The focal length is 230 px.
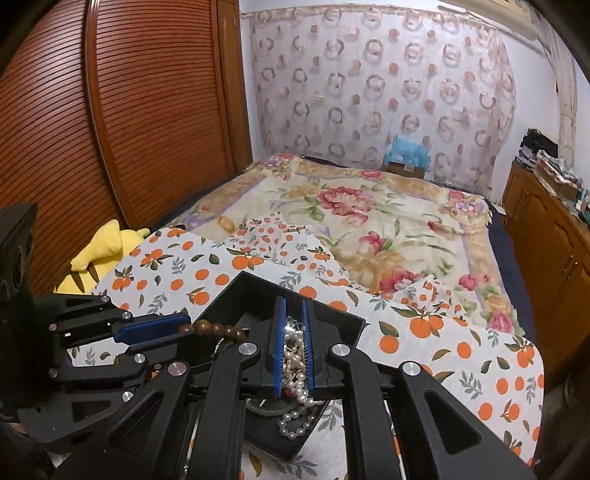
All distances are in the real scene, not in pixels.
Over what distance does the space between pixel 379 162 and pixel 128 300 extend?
78.32 inches

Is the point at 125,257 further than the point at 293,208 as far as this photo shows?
No

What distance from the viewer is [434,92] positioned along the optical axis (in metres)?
1.18

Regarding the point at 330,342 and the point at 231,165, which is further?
the point at 231,165

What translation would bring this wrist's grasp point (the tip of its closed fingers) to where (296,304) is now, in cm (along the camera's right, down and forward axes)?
(0.1, 1.4, 7.3)

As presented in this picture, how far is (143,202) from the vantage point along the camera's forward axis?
79.1cm

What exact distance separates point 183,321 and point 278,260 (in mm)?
493

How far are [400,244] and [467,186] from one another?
1.37 metres

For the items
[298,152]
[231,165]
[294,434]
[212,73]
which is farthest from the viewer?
[298,152]

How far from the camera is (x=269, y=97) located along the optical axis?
1.78m

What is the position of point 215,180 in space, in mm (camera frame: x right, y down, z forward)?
(-438, -386, 1185)

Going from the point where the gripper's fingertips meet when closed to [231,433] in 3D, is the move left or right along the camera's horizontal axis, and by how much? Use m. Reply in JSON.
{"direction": "left", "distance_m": 0.018}

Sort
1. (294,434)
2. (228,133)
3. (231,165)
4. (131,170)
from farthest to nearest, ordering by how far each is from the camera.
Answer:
(231,165) > (228,133) > (131,170) > (294,434)

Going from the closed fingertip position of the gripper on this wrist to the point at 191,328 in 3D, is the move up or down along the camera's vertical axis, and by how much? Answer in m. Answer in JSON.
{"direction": "down", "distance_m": 0.019}

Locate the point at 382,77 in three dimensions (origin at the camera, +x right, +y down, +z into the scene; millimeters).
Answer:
(699, -1346, 1303)

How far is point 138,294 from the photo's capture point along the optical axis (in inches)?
10.73

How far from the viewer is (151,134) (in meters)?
0.72

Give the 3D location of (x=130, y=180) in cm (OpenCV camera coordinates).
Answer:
(-64.9, -27.3, 70.3)

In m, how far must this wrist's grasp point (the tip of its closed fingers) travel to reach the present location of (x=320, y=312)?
0.07

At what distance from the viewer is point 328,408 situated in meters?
0.16

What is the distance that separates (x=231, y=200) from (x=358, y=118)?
4.477ft

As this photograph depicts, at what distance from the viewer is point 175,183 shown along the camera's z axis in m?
0.93

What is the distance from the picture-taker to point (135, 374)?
3.44 inches

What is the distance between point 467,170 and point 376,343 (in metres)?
1.92

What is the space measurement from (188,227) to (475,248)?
1.13 m

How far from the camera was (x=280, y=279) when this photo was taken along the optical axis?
11.05 inches
